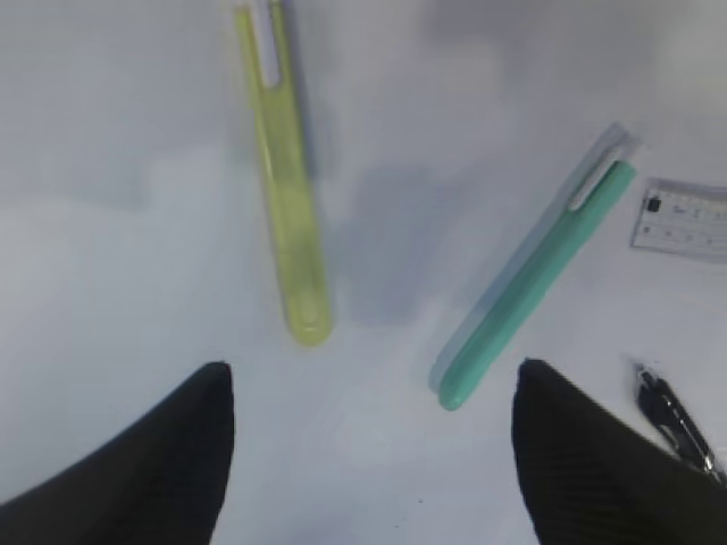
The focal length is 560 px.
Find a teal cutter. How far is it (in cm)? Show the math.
Pixel: (535, 284)
Edges: (443, 407), (622, 160)
Span in pixels = √((622 − 443)² + (407 − 160)²) = 305 px
Real span ≈ 11.8 cm
Depth = focal length × real span ÷ span in pixels = 560 × 11.8 ÷ 305 = 21.7 cm
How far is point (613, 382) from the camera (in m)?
0.247
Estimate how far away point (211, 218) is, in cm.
19.4
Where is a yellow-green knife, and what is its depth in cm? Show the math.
Pixel: (284, 193)
Edges: (262, 175), (306, 167)
Span in pixels = √((306 − 262)² + (175 − 167)²) = 45 px
Real span ≈ 1.5 cm
Depth = focal length × real span ÷ span in pixels = 560 × 1.5 ÷ 45 = 18.7 cm
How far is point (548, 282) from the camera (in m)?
0.219
